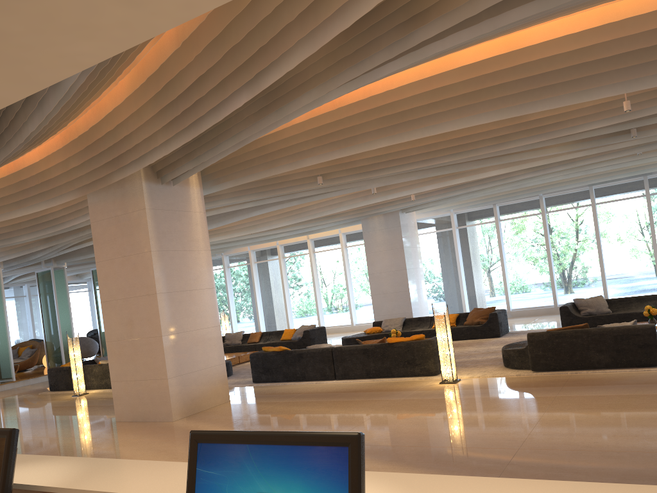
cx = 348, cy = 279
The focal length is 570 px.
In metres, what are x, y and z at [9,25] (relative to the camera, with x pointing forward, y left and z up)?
(1.85, 1.10, 0.83)

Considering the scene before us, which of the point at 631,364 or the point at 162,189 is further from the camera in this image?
the point at 162,189

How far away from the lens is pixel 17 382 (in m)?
16.2

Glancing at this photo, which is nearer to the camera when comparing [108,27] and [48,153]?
[108,27]

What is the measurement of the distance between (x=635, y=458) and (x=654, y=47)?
458cm

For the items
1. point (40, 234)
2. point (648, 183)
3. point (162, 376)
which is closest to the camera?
point (162, 376)

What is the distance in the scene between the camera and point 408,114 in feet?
24.5

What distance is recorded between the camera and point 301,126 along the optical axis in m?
7.94

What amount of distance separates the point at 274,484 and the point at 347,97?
6.53 metres

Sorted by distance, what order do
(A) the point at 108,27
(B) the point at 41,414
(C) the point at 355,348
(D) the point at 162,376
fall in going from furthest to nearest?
(B) the point at 41,414 → (C) the point at 355,348 → (D) the point at 162,376 → (A) the point at 108,27

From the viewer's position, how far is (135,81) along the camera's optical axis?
586cm

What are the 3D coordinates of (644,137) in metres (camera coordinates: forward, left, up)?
(10.41, -5.42, 2.59)

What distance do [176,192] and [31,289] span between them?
1913 cm

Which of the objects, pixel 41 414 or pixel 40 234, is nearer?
pixel 41 414

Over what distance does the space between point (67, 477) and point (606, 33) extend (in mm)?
6398

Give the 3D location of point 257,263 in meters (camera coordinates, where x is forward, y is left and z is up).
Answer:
(22.24, 3.54, 0.62)

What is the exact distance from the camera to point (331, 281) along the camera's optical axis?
20.7 m

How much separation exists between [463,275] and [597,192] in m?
4.59

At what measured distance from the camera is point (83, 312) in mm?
26488

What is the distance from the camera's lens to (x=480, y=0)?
13.8 feet

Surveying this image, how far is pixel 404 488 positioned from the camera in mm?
1541

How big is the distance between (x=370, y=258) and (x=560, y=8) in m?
12.2

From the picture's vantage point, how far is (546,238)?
1673 cm
